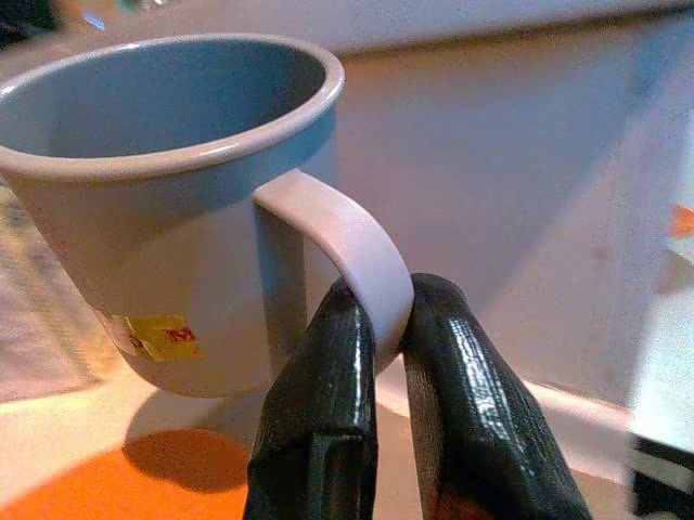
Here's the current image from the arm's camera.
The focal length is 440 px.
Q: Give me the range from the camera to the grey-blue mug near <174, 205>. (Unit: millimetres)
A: About 92 millimeters
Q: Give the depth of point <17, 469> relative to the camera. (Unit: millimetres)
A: About 275 millimeters
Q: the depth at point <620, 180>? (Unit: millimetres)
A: About 161 millimeters
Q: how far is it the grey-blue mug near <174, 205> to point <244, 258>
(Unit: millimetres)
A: About 21 millimeters
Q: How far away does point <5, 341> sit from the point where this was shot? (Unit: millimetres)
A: About 267 millimeters
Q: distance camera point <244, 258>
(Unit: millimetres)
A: About 105 millimeters
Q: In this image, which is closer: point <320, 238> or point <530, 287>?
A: Point <320, 238>
